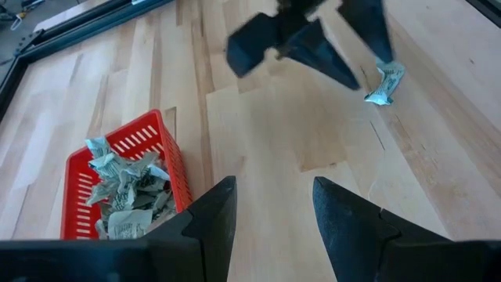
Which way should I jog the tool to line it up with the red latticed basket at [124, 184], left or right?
left
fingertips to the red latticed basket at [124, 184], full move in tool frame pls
left: 130 mm, down: 61 mm, forward: 111 mm
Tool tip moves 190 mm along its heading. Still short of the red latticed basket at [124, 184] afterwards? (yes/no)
no
